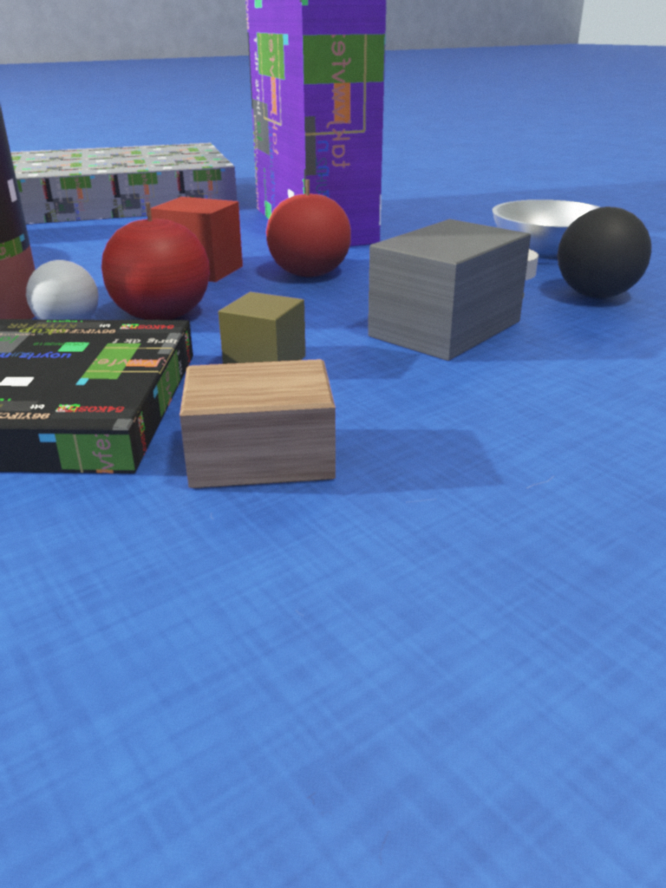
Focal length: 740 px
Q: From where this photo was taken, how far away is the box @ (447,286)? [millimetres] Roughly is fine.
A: 377 mm, roughly.
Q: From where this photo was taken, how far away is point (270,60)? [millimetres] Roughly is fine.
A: 586 mm, roughly.
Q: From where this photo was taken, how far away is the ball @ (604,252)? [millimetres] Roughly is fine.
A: 447 mm, roughly.
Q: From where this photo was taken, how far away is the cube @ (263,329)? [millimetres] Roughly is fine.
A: 366 mm, roughly.
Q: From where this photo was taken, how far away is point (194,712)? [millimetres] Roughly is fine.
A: 197 mm, roughly.
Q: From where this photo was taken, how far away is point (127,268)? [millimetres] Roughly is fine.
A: 414 mm, roughly.
